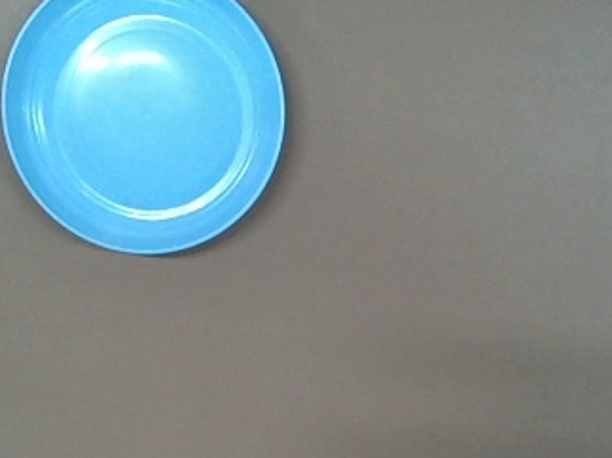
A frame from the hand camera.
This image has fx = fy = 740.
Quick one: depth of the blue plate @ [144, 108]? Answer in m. 0.538
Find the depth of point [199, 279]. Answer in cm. 55.9
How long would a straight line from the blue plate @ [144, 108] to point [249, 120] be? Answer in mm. 76
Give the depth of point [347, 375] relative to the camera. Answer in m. 0.572
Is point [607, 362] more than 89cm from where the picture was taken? no
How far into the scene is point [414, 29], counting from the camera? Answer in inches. 21.4
